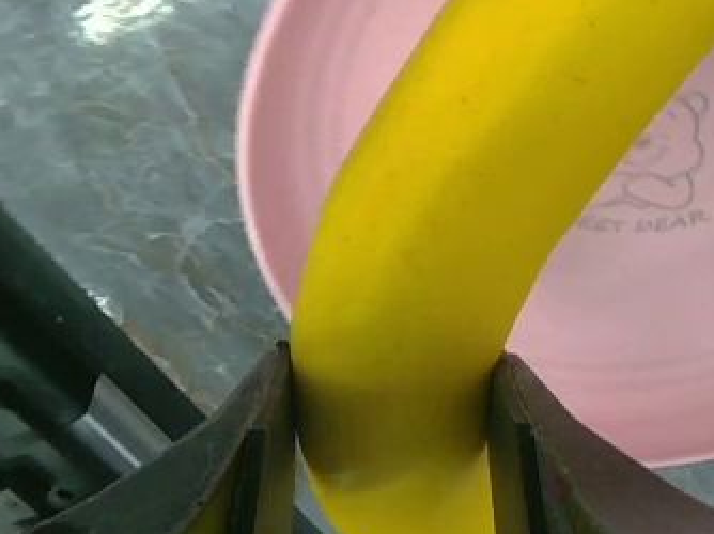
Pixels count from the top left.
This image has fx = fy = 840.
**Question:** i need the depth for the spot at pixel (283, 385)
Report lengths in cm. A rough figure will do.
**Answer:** 13

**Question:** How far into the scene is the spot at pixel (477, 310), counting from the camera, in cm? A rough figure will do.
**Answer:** 12

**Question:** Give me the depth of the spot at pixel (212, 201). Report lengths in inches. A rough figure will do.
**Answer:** 9

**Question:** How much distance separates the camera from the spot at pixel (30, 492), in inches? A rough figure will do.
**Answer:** 13

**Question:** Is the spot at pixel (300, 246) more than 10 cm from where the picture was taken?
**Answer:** yes

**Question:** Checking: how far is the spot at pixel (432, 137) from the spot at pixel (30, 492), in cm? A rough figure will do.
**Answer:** 27

